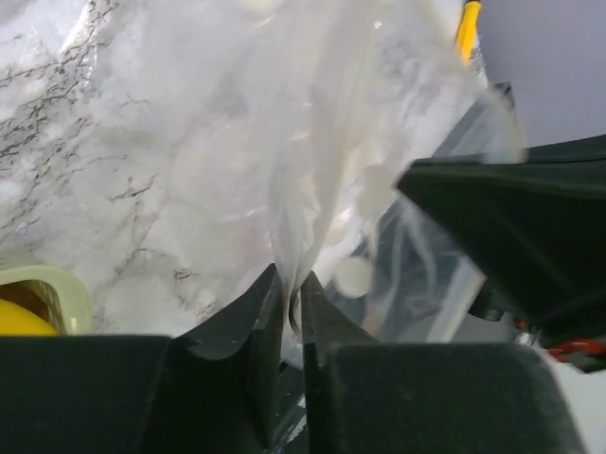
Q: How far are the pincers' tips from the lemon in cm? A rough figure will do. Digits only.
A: 11
